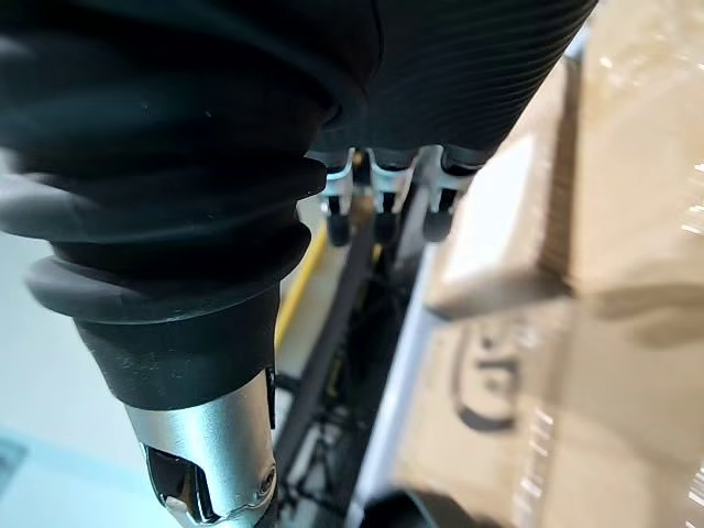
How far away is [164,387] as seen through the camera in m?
0.070

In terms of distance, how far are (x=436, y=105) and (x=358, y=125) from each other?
1.9 cm

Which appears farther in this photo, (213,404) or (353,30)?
(213,404)

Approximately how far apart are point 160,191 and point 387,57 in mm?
47

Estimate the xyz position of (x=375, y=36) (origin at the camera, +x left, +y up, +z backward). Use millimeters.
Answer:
(-5, 39, -53)

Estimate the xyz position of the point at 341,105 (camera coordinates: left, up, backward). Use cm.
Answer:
(0.0, 3.2, -6.2)

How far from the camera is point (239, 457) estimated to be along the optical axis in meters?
0.084

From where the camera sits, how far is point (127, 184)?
1.84 inches

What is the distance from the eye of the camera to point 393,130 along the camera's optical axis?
0.282 feet

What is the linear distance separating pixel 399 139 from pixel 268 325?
0.060 m

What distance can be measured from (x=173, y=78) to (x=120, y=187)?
0.017 m

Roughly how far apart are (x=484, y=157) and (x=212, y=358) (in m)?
0.097

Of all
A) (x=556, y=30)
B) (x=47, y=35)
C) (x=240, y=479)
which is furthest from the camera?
(x=240, y=479)

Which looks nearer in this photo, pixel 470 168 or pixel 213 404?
pixel 213 404

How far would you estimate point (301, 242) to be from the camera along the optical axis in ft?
0.238

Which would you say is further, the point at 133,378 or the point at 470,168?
the point at 470,168

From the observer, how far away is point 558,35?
0.202 feet

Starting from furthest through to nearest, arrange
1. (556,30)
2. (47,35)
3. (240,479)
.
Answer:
1. (240,479)
2. (556,30)
3. (47,35)

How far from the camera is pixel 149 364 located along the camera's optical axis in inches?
2.61

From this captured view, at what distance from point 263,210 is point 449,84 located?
1.89 inches

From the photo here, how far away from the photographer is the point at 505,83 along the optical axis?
7.2 centimetres

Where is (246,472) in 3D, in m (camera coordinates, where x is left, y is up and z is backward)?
(0.025, -0.051, -0.087)

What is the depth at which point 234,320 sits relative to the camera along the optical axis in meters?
0.069
